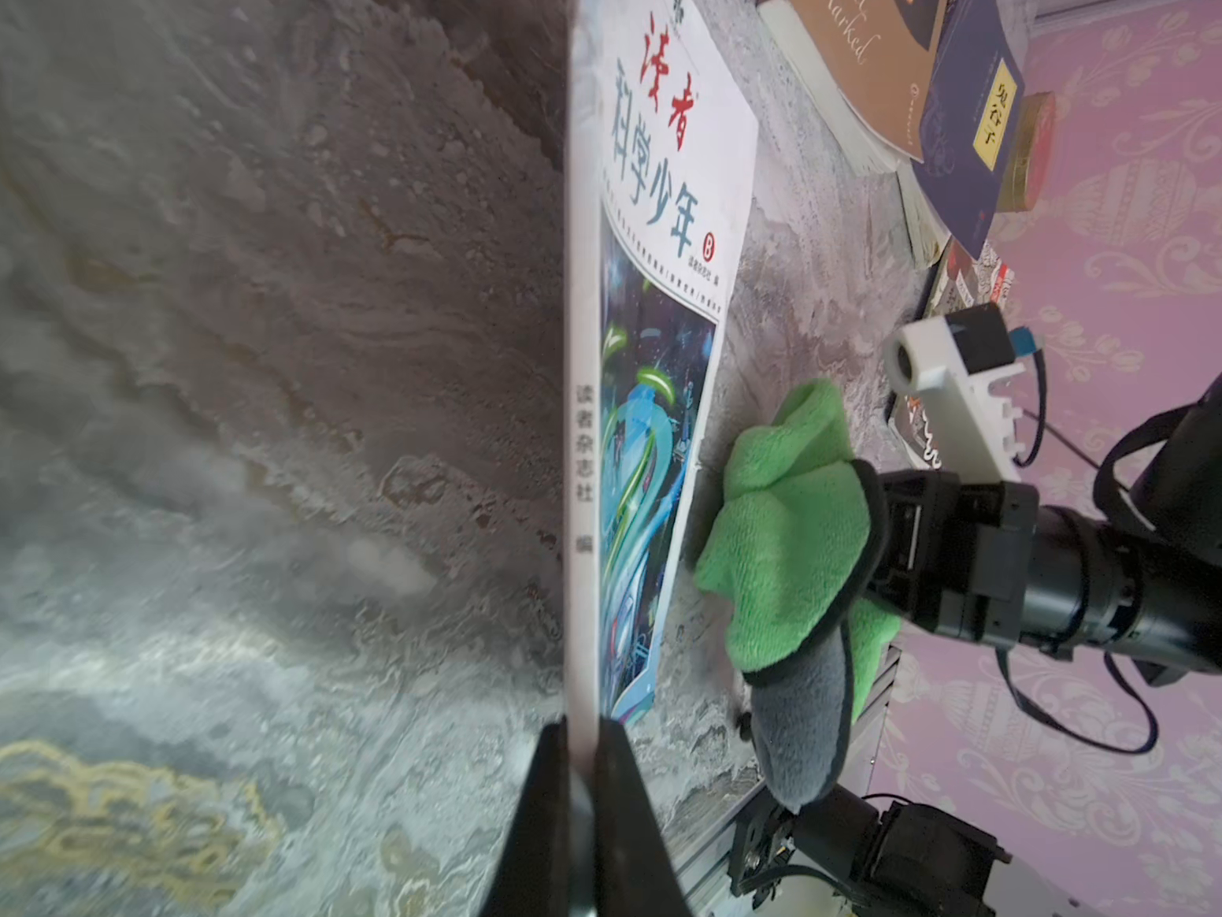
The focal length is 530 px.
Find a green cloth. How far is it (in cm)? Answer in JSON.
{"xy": [783, 547], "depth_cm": 24.5}
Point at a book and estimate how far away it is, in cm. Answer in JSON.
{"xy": [857, 31], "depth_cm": 26.6}
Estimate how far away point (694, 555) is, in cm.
28.9
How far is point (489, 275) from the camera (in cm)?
16.8
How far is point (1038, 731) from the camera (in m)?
0.609
